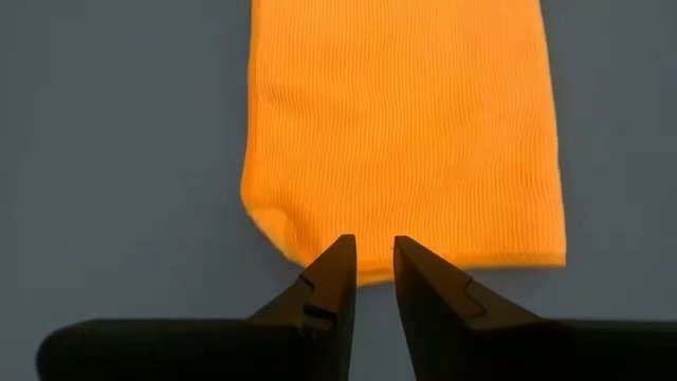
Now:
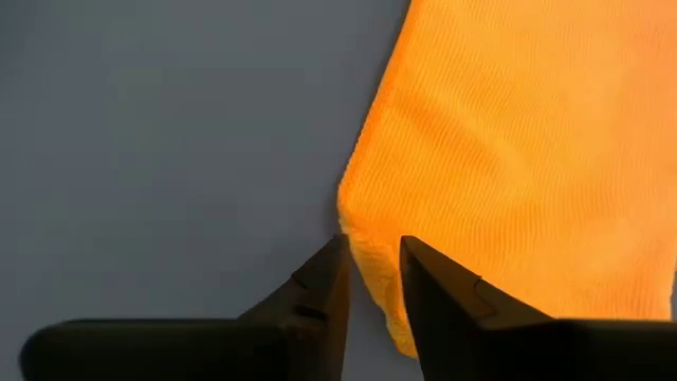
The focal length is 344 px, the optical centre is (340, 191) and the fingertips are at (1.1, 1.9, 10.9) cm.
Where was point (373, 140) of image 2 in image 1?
[260, 135]
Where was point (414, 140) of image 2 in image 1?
[290, 122]
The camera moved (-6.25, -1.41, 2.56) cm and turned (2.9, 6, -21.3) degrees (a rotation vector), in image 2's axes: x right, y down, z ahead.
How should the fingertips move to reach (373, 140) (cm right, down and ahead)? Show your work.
Same point in image 1: (260, 135)
Lens distortion: small
With the camera's turn undone = (260, 135) rotated by (-2.9, -6, 21.3) degrees = (246, 119)
Parallax in x = 246 - 373 = -127 px
Pixels from centre = 246 - 340 = -94 px
Depth = (focal length * move right - pixels from centre * move ahead) / parallax = (344 * (-6.25) - (-94) * 2.56) / (-127) = (-2150 - (-240.64)) / (-127) = -1909.36 / (-127) = 15.0 cm
Right of the camera = (x - centre x) * depth / focal length = (373 - 340) * 15.0 / 344 = 1.4 cm
Down from the camera = (y - centre y) * depth / focal length = (140 - 191) * 15.0 / 344 = -2.2 cm
From the fingertips = (right, down, depth) - fingertips = (1.4, -2.2, 15.0) - (1.1, 1.9, 10.9) = (0.3, -4.1, 4.1) cm
Between the fingers? no
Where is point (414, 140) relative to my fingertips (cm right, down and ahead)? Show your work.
Same point in image 1: (290, 122)
Lens distortion: small
With the camera's turn undone = (290, 122) rotated by (-2.9, -6, 21.3) degrees = (280, 118)
Parallax in x = 280 - 414 = -134 px
Pixels from centre = 280 - 340 = -60 px
Depth = (focal length * move right - pixels from centre * move ahead) / parallax = (344 * (-6.25) - (-60) * 2.56) / (-134) = (-2150 - (-153.6)) / (-134) = -1996.4 / (-134) = 14.9 cm
Right of the camera = (x - centre x) * depth / focal length = (414 - 340) * 14.9 / 344 = 3.2 cm
Down from the camera = (y - centre y) * depth / focal length = (140 - 191) * 14.9 / 344 = -2.2 cm
From the fingertips = (right, down, depth) - fingertips = (3.2, -2.2, 14.9) - (1.1, 1.9, 10.9) = (2.1, -4.1, 4.0) cm
Between the fingers? no
